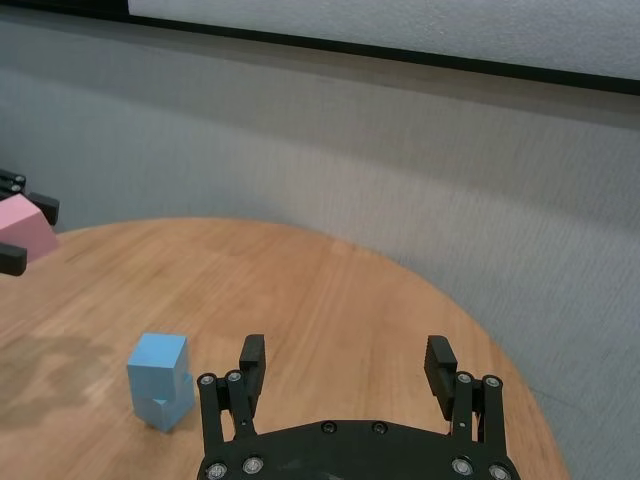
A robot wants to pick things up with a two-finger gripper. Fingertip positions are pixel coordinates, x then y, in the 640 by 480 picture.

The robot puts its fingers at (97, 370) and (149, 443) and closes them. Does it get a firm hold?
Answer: No

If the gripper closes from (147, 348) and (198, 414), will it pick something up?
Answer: Yes

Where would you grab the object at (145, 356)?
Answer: [[124, 374], [200, 390]]

